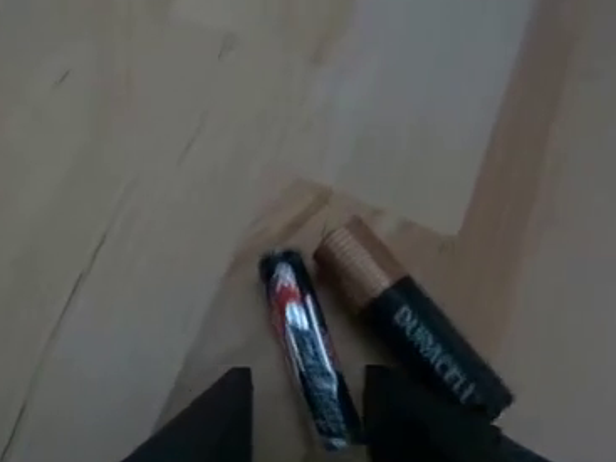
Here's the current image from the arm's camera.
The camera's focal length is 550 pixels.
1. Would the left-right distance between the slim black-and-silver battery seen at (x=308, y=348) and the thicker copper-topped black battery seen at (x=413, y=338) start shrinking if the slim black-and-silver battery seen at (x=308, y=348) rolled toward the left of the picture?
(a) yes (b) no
(b) no
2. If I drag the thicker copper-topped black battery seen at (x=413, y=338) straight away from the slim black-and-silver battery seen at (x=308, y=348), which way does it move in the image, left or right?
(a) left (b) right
(b) right
